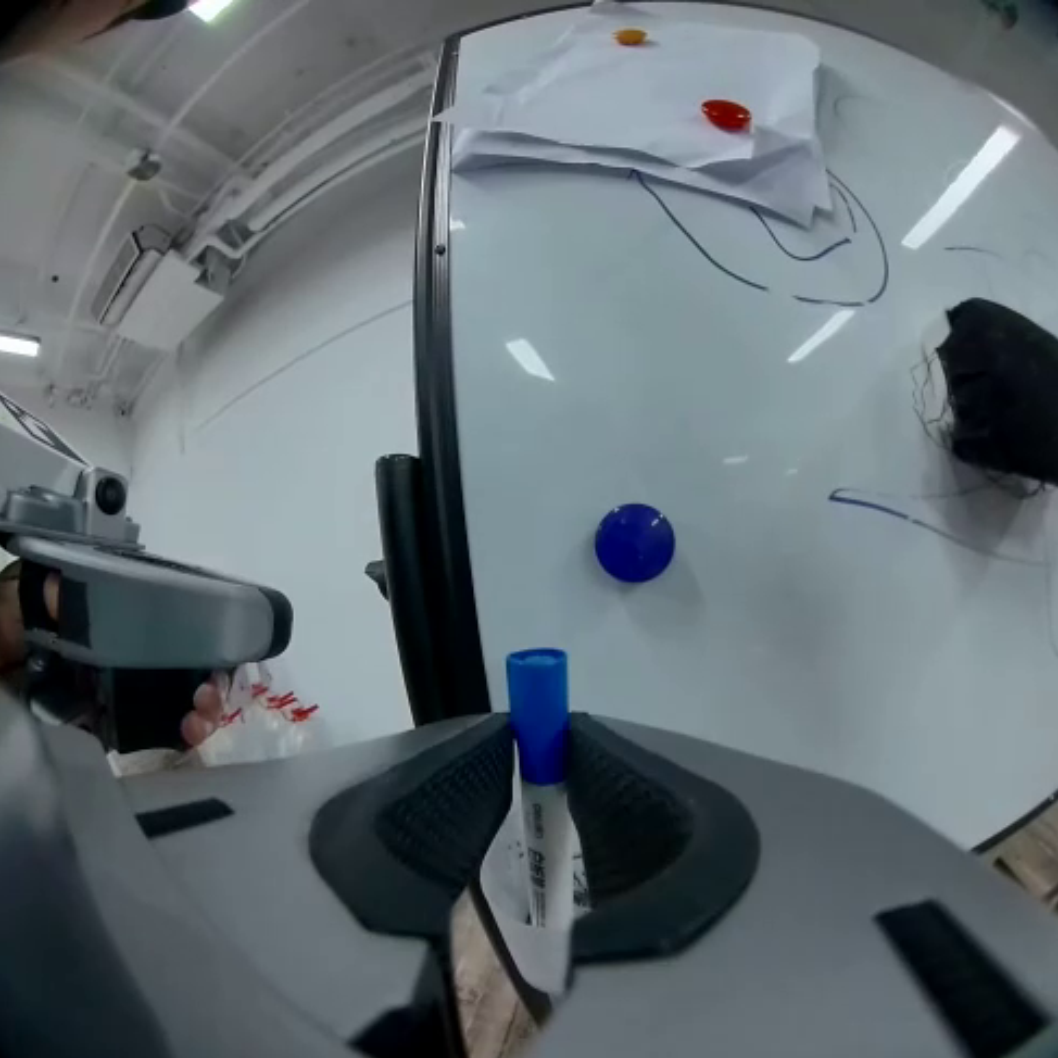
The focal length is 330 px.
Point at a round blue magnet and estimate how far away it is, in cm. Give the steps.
Pixel: (635, 546)
Edge pixels: (594, 544), (674, 544)
Span in the image = 674 − 594 = 80 px
Real span ≈ 3.0 cm
Depth = focal length × real span / span in the image = 330 × 3.0 / 80 = 12.4 cm
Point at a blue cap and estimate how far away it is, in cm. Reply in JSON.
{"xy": [537, 702], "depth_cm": 9.8}
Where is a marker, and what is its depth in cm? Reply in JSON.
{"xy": [537, 837], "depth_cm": 9.3}
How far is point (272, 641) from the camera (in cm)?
11.3
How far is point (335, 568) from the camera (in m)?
1.277
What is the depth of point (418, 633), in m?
0.142
